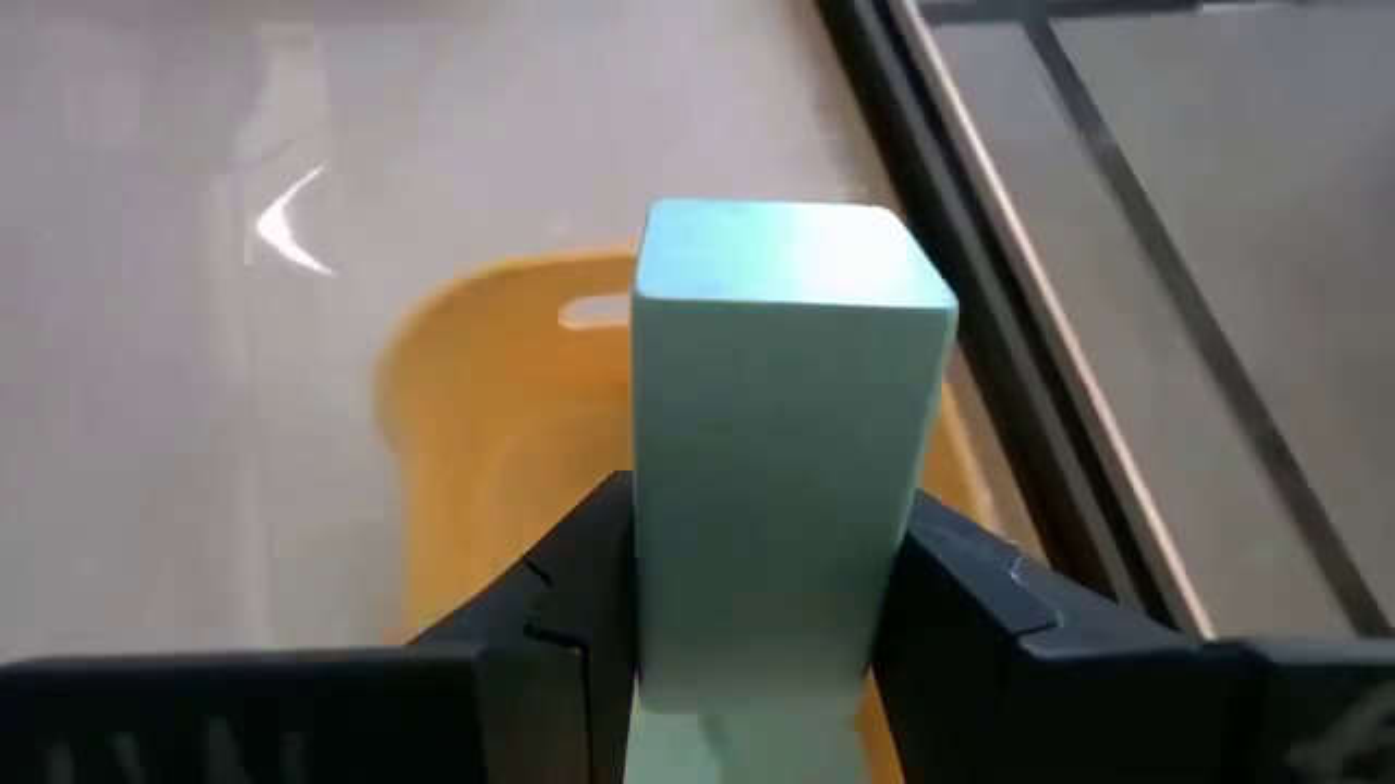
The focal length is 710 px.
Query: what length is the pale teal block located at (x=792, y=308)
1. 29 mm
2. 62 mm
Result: 2
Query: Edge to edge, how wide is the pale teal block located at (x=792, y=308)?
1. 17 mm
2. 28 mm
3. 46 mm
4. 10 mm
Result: 2
